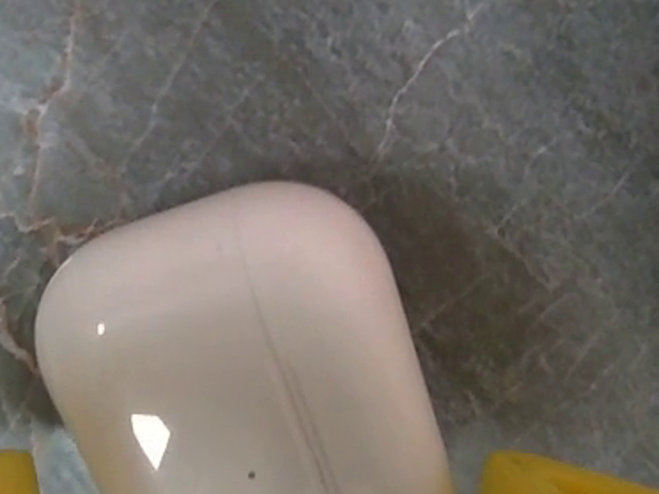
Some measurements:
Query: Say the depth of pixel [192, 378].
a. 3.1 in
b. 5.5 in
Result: a. 3.1 in
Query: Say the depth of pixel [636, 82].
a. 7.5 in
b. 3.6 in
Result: b. 3.6 in
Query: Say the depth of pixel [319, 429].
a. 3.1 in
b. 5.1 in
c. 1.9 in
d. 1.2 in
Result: a. 3.1 in
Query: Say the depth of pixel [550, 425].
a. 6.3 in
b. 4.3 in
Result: b. 4.3 in
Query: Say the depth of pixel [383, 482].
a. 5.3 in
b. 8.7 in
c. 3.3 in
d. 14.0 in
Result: c. 3.3 in
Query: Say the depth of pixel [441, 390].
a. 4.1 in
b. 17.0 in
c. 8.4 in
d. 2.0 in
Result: a. 4.1 in
